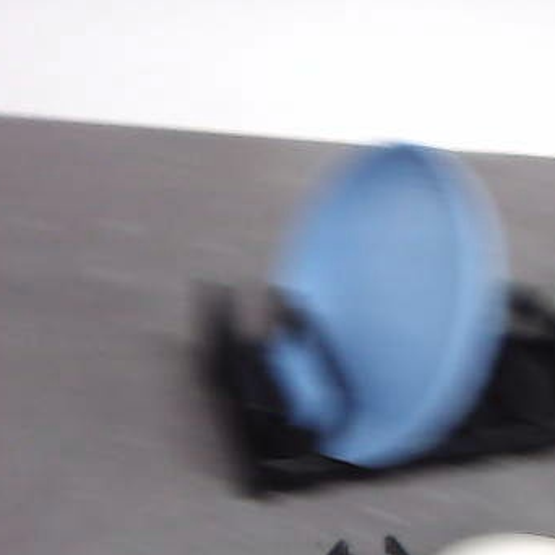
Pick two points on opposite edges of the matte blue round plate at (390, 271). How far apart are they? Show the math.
True size ≈ 20.2 cm
Edges: (377, 465), (400, 145)
Apparent size = √((400 − 377)² + (465 − 145)²) = 321 px
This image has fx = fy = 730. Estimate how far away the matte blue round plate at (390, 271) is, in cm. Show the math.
Distance = focal length × true size ÷ apparent size = 730 × 20.2 ÷ 321 = 45.9 cm
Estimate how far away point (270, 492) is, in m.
0.456
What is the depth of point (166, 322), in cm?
56.4
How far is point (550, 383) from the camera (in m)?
0.566
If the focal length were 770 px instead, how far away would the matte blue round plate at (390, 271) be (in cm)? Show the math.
Distance = focal length × true size ÷ apparent size = 770 × 20.2 ÷ 321 = 48.5 cm
